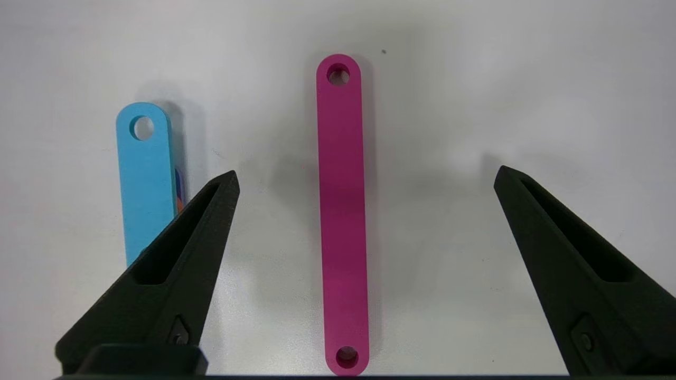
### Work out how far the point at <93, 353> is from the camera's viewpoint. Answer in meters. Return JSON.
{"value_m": 0.061}

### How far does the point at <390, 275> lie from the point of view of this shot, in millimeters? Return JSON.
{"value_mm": 142}

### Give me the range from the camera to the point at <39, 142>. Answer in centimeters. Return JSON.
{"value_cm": 14.2}

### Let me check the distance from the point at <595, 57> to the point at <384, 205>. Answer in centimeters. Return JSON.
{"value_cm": 10.8}

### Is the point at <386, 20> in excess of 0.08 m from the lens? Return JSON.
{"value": true}

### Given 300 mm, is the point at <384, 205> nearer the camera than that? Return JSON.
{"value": true}

